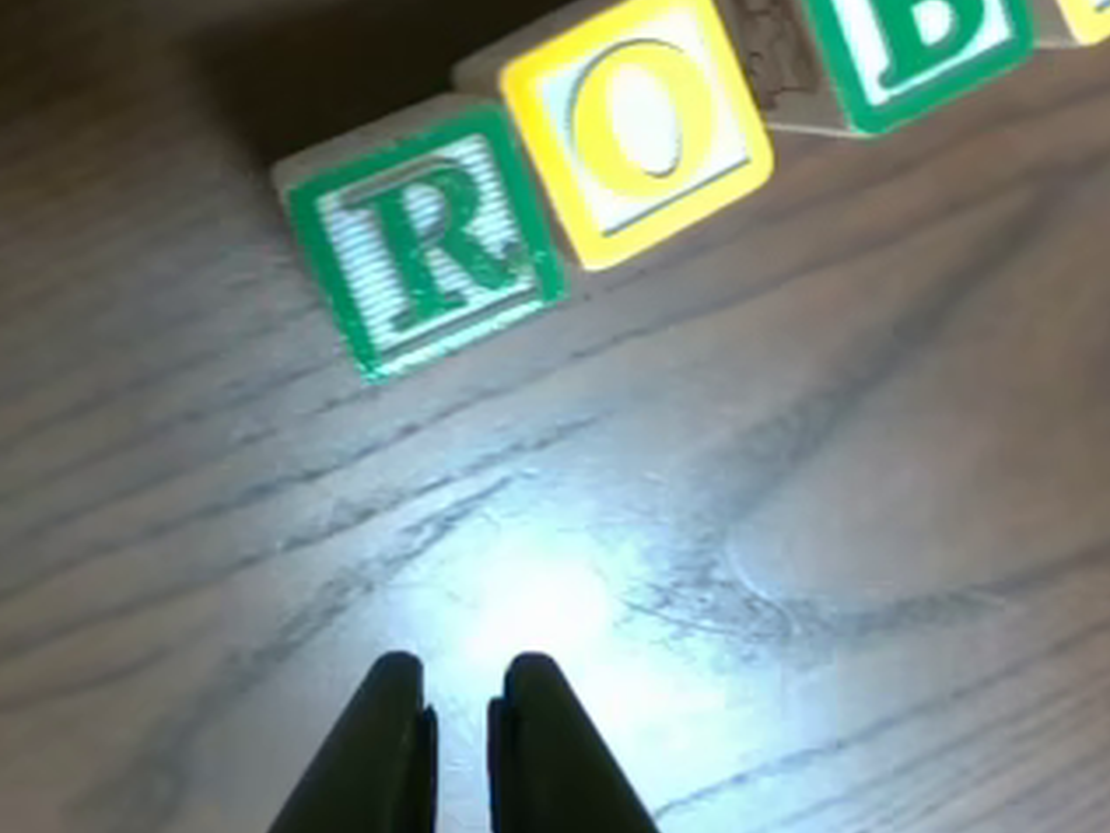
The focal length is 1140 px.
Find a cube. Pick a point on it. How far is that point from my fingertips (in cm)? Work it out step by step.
Where the fingertips would meet: pixel (440, 719), depth ≈ 9.5 cm
Cube: pixel (411, 197), depth ≈ 14.2 cm
Forward = object depth − fingertip depth = 14.2 − 9.5 = 4.7 cm
Right of the fingertips ≈ -0.4 cm
Down from the fingertips ≈ -4.9 cm
Straight-line distance = √(forward² + right² + down²) = √(4.7² + (-0.4)² + (-4.9)²) = 6.8 cm
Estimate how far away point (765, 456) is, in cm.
19.4
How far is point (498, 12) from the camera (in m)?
0.169
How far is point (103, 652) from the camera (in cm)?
17.8
